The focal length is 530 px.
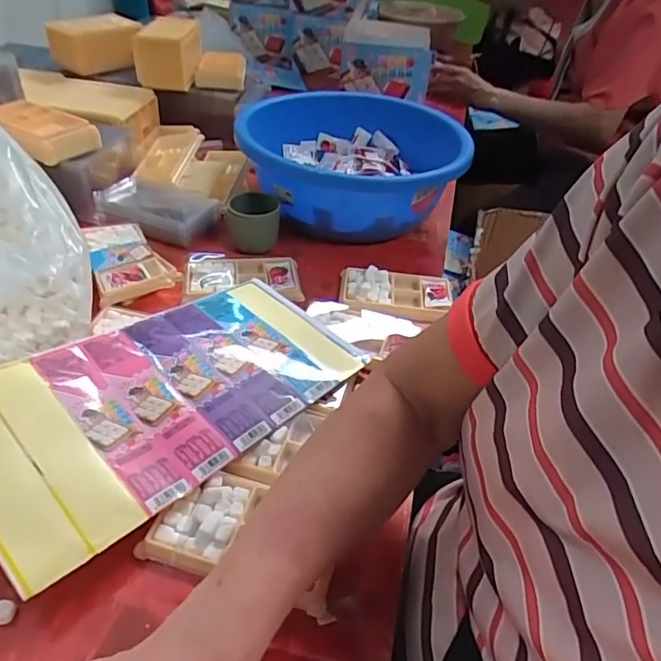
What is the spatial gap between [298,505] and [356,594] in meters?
0.110

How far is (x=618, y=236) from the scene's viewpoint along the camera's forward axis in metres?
0.238

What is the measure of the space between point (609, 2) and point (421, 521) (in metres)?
1.195

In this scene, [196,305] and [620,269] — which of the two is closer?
[620,269]

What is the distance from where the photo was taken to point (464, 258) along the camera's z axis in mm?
1033

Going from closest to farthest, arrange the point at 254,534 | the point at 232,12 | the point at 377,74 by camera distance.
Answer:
the point at 254,534 → the point at 377,74 → the point at 232,12

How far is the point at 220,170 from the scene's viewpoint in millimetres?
760

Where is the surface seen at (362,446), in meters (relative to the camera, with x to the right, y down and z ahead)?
(0.020, 0.072, 0.324)

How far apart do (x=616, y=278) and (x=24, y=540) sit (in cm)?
37.2

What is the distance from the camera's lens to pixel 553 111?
1171mm

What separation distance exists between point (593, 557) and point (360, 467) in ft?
0.431

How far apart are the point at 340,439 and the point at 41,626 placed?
228 millimetres

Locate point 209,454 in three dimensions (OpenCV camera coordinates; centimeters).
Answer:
(-9.5, 9.7, 41.4)

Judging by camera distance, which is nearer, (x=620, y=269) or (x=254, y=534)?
(x=620, y=269)

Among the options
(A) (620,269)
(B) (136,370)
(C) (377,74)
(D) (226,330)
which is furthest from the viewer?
(C) (377,74)

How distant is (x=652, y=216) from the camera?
0.749 ft

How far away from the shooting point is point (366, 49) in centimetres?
104.3

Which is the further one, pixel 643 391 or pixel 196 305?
pixel 196 305

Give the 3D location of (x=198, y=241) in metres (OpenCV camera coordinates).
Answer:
(-0.170, -0.115, 0.676)

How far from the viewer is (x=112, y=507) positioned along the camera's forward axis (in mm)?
366

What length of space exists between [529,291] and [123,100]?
2.530 ft

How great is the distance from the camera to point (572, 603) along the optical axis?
0.758ft

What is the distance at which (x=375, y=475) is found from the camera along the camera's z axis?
316mm
